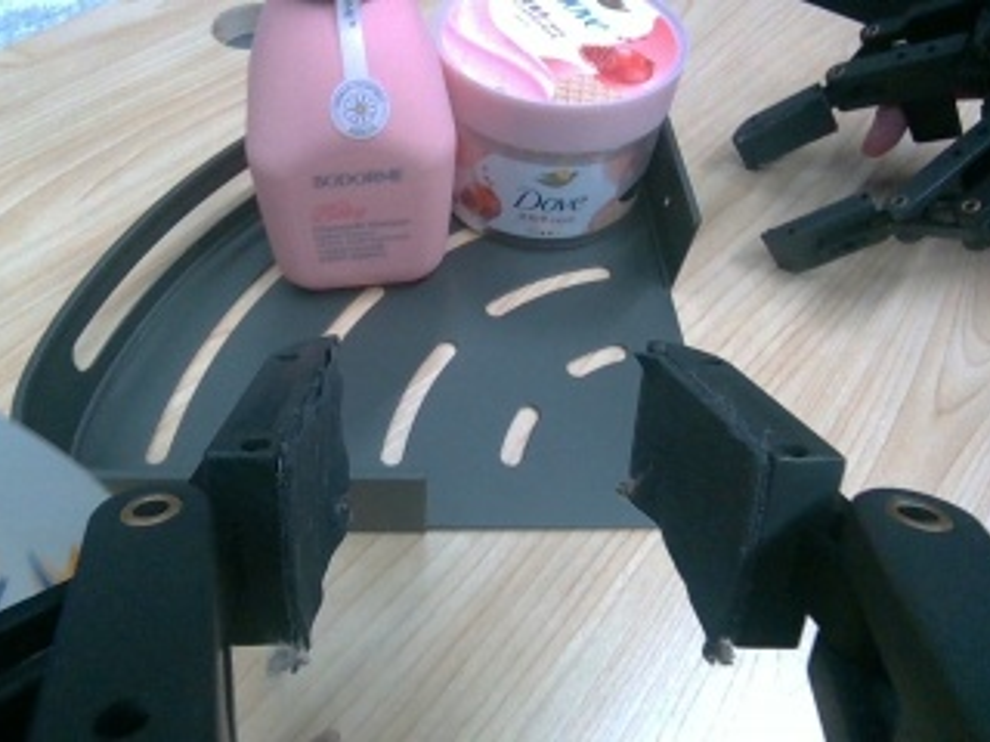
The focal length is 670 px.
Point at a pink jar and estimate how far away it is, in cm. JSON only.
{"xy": [558, 66], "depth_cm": 24.0}
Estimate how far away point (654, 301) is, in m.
0.271
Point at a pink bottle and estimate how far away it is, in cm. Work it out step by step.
Position in the image: (351, 115)
Opposite edges: (249, 145), (453, 145)
Apparent span = 453 - 249 = 204 px
Physical span ≈ 6.6 cm
Distance = focal length × physical span / apparent span = 670 × 6.6 / 204 = 21.7 cm
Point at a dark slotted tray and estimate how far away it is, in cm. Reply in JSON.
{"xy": [94, 406], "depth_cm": 23.8}
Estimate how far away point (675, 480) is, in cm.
9.4
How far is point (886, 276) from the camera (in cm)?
28.2
